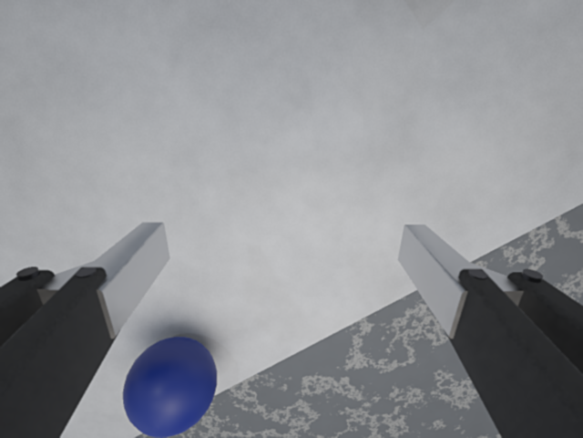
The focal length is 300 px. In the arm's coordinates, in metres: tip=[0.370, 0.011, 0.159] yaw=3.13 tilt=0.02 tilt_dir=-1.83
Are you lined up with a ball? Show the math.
Ball: pixel (169, 387)
Going straight down, the gripper lands at: (284, 181)
Gap right in the picture ≈ -0.076 m
Gap up in the picture ≈ -0.128 m
Picture right, in the arm's axes = (cos(yaw), sin(yaw)) = (cos(3.13), sin(3.13)) = (-1.000, 0.012)
Picture up, in the arm's axes = (-sin(yaw), cos(yaw)) = (-0.012, -1.000)
Move = gap right × picture right + gap up × picture up = -0.076 × (-1.000, 0.012) + (-0.128) × (-0.012, -1.000) = (0.078, 0.127) m
Target = tip + move = (0.370, 0.011) + (0.078, 0.127) = (0.448, 0.138) m
Length of the move = √(0.078² + 0.127²) = 0.149 m
Lined up (within 0.02 m)? 0.149 ≥ 0.02, so no
